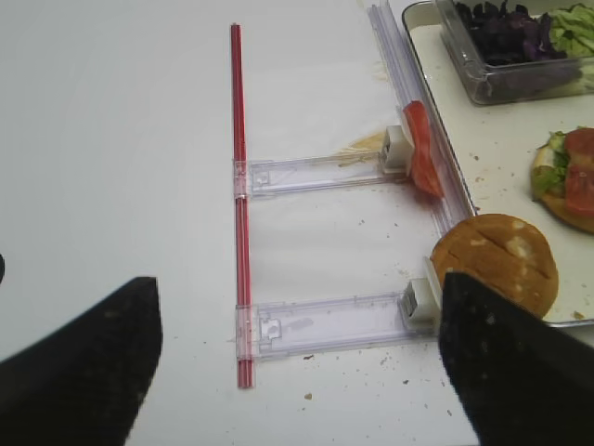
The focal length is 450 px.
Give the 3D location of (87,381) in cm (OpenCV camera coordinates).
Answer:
(-3.8, 3.3, 8.3)

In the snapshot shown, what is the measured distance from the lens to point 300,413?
0.301 meters

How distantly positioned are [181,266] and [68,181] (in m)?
0.143

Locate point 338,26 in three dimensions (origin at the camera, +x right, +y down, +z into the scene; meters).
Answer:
(0.046, -0.200, 0.523)

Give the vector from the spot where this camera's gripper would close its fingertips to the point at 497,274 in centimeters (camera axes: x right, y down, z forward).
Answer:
(12.7, 1.9, 17.4)

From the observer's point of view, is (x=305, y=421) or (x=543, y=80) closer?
(x=305, y=421)

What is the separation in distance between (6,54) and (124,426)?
551mm

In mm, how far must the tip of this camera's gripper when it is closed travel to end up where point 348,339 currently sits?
219

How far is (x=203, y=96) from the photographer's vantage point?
1.538ft

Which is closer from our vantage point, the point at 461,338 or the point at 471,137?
the point at 461,338

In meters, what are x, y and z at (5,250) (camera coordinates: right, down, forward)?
(-0.240, 0.040, 0.377)

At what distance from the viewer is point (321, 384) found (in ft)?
1.017

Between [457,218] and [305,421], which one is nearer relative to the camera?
[305,421]

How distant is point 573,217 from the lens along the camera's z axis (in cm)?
35.7

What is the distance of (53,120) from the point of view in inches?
17.95

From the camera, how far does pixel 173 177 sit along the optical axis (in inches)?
16.22

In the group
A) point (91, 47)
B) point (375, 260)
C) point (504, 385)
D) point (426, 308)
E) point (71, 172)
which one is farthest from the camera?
point (91, 47)

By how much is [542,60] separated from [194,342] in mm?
377

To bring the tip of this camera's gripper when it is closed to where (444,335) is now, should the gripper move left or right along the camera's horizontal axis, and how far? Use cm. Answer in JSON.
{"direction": "right", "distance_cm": 3.7}

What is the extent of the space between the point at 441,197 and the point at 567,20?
246 millimetres

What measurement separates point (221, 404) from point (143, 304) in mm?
227

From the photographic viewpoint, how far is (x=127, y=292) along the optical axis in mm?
105

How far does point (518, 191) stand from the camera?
0.386 metres

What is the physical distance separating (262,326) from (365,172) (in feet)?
0.536

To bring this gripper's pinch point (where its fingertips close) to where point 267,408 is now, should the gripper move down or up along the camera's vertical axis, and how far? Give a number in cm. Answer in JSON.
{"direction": "down", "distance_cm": 10.9}

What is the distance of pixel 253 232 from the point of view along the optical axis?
37.7cm

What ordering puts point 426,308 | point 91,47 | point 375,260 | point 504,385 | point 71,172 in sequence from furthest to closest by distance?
point 91,47, point 71,172, point 375,260, point 426,308, point 504,385
